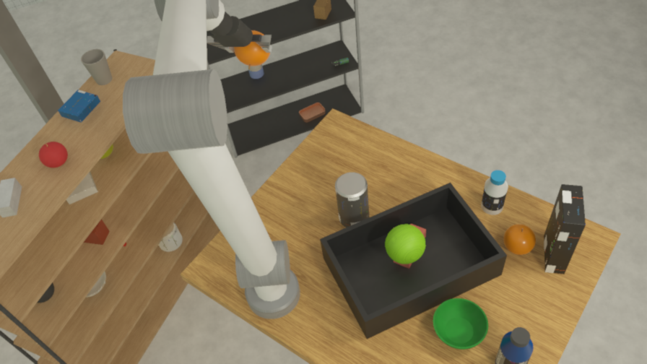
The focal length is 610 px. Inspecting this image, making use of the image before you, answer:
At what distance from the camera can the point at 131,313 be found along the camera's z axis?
2047 millimetres

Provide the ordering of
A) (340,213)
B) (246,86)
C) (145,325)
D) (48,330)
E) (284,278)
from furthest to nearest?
(246,86) → (145,325) → (48,330) → (340,213) → (284,278)

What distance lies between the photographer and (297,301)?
120.1 centimetres

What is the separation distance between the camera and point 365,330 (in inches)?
44.26

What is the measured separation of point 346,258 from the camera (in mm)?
1255

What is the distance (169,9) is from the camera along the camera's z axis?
86.0 cm

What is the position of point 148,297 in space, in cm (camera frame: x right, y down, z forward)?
(-60.1, 39.5, 207.8)

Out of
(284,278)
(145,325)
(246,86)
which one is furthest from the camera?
(246,86)

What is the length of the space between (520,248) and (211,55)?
1.486 meters

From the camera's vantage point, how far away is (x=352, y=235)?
1.230 m

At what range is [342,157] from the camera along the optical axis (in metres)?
1.432

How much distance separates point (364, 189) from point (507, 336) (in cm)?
38.7

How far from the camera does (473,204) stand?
1.314 meters

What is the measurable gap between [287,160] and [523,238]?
0.566 metres

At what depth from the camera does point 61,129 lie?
171.8 cm

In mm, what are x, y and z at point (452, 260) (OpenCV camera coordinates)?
(262, 159, 1230)

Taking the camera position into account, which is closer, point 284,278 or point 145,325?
point 284,278

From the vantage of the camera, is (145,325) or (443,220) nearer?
(443,220)

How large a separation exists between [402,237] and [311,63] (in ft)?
5.187

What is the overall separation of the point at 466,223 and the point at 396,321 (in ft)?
0.838

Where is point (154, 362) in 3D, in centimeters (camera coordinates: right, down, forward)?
(-58.8, 62.8, 211.0)

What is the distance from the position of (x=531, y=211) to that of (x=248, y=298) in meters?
0.622
